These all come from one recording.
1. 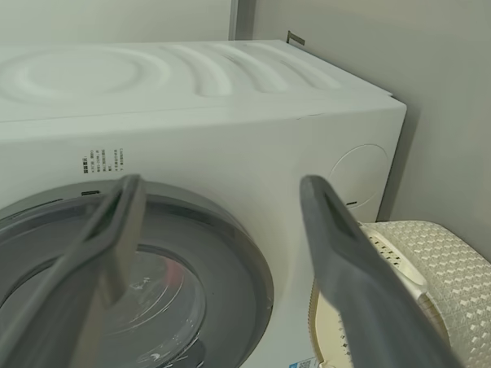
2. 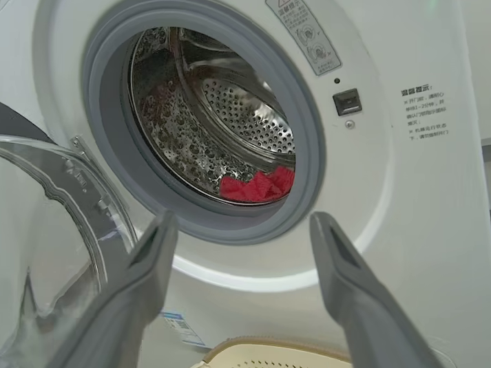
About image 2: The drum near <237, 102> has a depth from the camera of 740 mm.
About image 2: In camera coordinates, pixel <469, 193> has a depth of 287 mm.
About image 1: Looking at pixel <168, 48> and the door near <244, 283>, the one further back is pixel <168, 48>.
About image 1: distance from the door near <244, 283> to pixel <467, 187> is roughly 300 mm
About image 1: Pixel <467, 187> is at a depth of 505 mm.
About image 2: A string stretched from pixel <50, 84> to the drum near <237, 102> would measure 384 mm.
